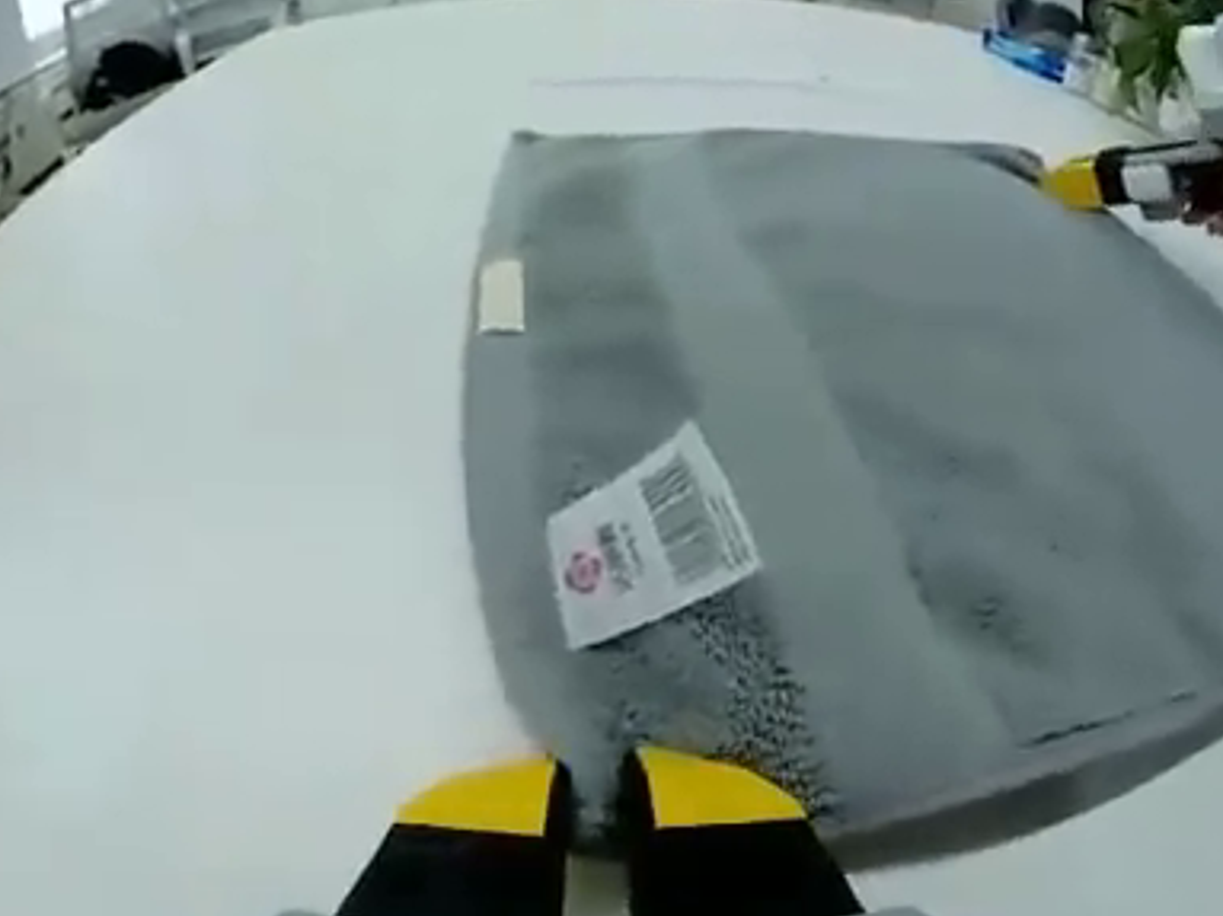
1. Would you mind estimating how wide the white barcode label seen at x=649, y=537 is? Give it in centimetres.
4.5 cm wide.
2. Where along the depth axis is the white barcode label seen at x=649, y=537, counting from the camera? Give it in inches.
Roughly 5.9 in from the viewpoint.
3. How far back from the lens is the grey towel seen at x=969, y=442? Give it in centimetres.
Its depth is about 17.4 cm.
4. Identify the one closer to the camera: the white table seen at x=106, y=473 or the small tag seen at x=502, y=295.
The white table is closer to the camera.
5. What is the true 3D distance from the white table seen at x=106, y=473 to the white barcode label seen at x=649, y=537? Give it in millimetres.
I'd say 176 mm.
